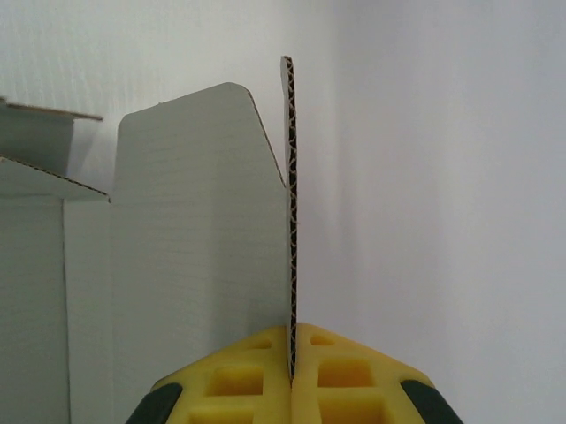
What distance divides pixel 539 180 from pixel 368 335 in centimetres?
23.5

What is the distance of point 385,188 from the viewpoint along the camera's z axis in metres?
0.259

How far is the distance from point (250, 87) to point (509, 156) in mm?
251

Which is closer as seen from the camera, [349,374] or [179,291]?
[349,374]

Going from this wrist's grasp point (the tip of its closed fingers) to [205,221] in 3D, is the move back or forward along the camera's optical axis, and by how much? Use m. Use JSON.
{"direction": "forward", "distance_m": 0.030}

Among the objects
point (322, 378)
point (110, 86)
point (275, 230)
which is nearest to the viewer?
point (322, 378)

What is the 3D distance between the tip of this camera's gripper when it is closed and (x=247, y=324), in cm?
2.3

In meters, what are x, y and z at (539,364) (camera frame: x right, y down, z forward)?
(0.263, 0.158, 0.353)

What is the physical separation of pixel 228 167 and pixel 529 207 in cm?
33.3

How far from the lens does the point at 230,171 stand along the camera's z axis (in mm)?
118

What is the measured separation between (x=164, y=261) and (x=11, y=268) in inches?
3.21

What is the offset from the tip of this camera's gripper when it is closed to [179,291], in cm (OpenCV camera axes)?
(-4.1, -0.6, 3.6)

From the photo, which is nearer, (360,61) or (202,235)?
(202,235)

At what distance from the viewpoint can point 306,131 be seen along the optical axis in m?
0.230

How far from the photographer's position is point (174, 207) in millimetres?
131

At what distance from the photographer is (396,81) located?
0.844 ft

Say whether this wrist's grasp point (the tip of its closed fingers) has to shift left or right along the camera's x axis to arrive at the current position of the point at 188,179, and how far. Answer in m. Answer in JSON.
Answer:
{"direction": "left", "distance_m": 0.037}

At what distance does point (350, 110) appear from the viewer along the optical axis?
24.3 centimetres

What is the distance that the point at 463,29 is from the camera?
0.923ft

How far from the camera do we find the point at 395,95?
258 millimetres

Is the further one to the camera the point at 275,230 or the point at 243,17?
the point at 243,17

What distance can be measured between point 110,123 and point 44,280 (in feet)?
0.282

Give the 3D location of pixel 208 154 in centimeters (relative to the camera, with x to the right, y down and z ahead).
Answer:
(-2.7, -2.0, 12.3)

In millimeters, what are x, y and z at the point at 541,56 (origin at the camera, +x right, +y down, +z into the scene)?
(243, -146, 323)

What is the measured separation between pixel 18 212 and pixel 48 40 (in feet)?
0.285

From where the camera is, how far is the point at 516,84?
31.2 cm

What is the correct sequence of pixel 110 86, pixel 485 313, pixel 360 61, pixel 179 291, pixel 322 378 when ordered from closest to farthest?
pixel 322 378
pixel 179 291
pixel 110 86
pixel 360 61
pixel 485 313
